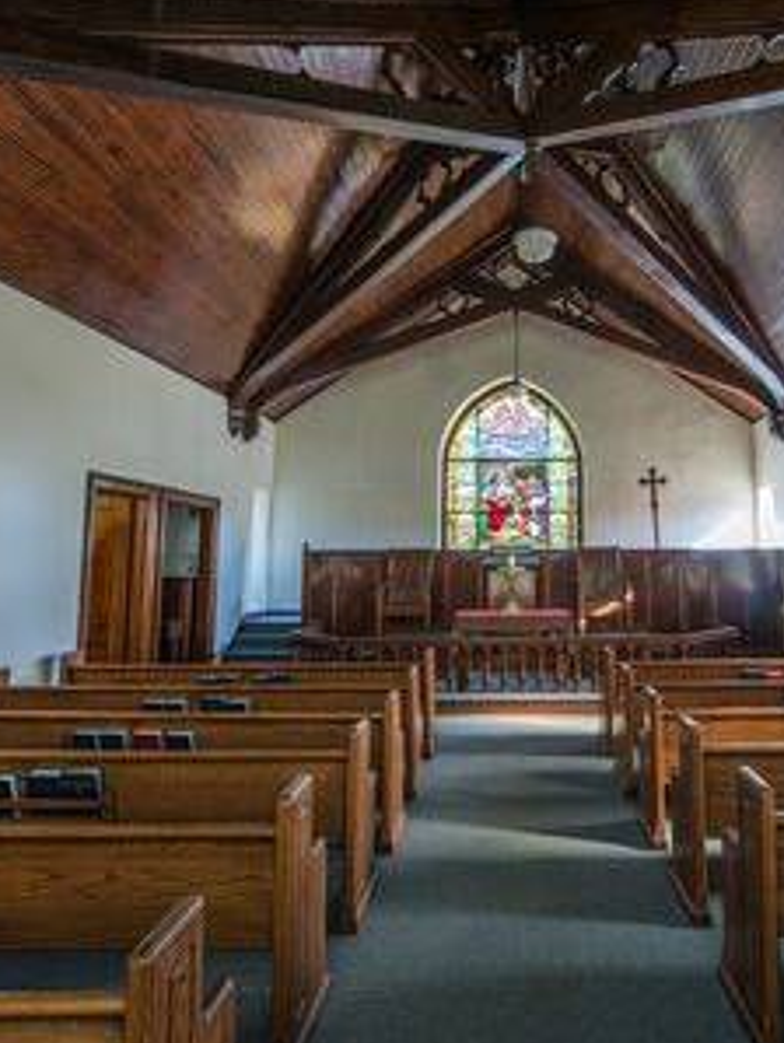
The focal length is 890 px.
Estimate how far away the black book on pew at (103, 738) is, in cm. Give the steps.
Endpoints: (71, 739), (128, 739)
Actual size ≈ 20.3 cm
Size in pixels = 128 - 71 = 57 px
Depth = focal length × actual size / size in pixels = 890 × 20.3 / 57 = 317.0 cm
